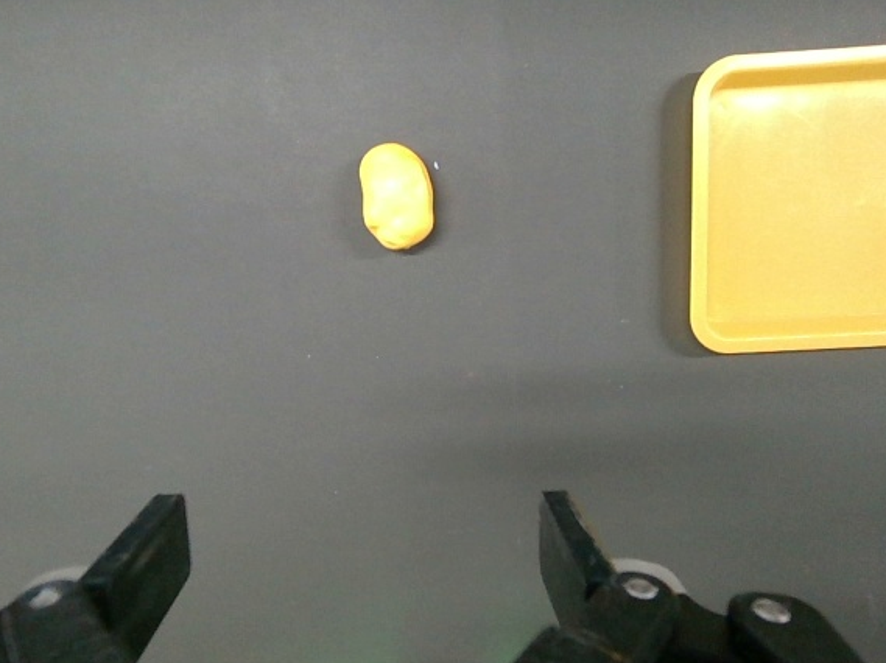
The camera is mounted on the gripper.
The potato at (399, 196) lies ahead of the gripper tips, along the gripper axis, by 37 cm.
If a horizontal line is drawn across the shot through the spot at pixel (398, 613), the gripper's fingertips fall above it.
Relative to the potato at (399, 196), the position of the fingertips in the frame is lower.
